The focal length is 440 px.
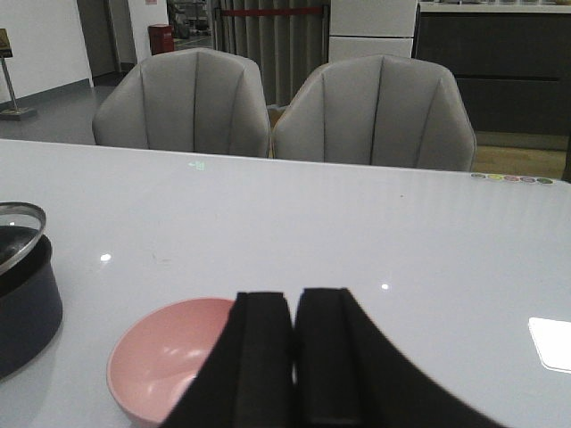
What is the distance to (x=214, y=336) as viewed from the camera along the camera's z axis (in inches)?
16.32

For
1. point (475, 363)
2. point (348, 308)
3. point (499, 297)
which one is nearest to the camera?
point (348, 308)

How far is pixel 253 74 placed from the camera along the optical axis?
1169 mm

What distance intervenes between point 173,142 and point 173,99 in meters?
0.118

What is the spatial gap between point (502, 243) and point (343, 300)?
58.3cm

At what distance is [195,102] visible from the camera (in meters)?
1.233

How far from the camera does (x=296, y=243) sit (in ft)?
2.023

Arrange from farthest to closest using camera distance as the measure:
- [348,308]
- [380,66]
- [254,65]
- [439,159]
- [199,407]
[254,65] > [380,66] > [439,159] > [348,308] > [199,407]

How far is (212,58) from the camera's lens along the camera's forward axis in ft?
3.984

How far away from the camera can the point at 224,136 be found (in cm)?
120.1

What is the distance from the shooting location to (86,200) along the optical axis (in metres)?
0.752

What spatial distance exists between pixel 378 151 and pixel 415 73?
0.206m

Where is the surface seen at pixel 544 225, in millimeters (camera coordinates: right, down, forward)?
(388, 32, 658)

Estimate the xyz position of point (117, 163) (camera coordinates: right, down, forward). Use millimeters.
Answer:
(-341, -82, 908)

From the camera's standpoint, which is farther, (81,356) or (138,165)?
(138,165)

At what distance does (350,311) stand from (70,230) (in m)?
0.649

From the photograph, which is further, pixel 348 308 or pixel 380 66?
pixel 380 66

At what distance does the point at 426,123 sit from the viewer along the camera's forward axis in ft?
3.467

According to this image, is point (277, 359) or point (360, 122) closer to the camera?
point (277, 359)

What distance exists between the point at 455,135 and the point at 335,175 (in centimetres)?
33.6

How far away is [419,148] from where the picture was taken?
107.8 centimetres

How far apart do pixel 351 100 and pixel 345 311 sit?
108.1cm

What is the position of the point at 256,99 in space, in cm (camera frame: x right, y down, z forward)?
(-6.8, -26.8, 112.8)
